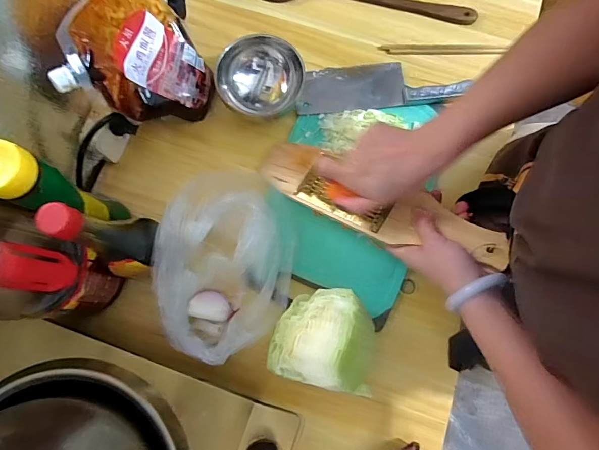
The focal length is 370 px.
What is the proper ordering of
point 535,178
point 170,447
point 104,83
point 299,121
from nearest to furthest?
point 535,178 → point 170,447 → point 104,83 → point 299,121

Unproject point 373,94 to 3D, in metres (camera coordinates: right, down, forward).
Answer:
(0.119, -0.210, 0.595)

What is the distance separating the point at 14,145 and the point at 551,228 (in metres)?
0.466

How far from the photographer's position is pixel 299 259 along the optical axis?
541 millimetres

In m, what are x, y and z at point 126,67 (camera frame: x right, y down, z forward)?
(-0.225, -0.204, 0.478)

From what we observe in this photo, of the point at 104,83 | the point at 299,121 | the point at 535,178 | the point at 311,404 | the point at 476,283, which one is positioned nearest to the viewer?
the point at 535,178

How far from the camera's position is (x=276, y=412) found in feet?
1.463

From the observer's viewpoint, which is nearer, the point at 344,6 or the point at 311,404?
the point at 311,404

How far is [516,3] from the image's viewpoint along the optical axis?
0.658 meters

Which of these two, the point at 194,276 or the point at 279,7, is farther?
the point at 279,7

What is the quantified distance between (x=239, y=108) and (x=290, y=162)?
109mm

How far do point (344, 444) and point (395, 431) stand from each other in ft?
0.238

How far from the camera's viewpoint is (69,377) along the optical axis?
1.387 feet

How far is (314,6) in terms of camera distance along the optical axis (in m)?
0.640

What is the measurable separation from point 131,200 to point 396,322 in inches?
17.35

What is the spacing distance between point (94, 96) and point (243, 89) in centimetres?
20.2

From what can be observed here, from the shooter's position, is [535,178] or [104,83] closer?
[535,178]

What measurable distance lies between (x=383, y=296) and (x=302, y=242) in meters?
0.143

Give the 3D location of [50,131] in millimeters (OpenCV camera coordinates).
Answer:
(-339, -128, 502)

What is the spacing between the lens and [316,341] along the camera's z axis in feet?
1.443

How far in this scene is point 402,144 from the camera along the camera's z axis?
400 mm

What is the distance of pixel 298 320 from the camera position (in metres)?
0.471

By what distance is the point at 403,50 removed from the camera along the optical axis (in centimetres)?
62.9
